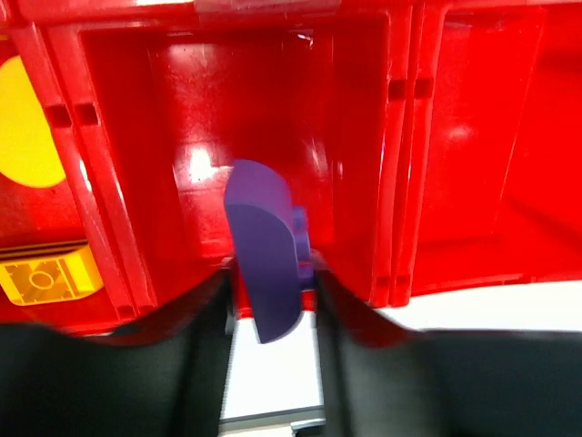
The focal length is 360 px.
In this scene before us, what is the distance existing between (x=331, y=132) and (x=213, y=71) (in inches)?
2.93

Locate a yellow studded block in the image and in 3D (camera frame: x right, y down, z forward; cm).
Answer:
[44,278], at (-14.9, 3.5, 21.3)

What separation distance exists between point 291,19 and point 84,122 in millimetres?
79

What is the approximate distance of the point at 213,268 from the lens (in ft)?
0.80

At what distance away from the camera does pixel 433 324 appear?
0.994 feet

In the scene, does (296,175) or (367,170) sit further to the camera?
(296,175)

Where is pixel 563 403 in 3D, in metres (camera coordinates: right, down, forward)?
(0.023, 0.016, 0.030)

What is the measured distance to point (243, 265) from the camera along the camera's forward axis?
0.404ft

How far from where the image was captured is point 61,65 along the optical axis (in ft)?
0.37

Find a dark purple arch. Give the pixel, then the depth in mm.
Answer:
[264,250], 121 mm

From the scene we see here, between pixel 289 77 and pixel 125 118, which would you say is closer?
pixel 125 118

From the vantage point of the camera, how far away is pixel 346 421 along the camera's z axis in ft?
0.23

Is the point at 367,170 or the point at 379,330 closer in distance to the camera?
the point at 379,330

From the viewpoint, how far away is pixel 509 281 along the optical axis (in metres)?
0.23

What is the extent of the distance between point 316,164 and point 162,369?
0.18m

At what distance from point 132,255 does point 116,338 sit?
0.09 meters

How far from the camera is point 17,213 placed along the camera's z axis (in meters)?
0.21

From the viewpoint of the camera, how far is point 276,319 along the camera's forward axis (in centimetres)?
13.7

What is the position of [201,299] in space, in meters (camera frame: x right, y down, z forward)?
(-0.024, 0.021, 0.097)
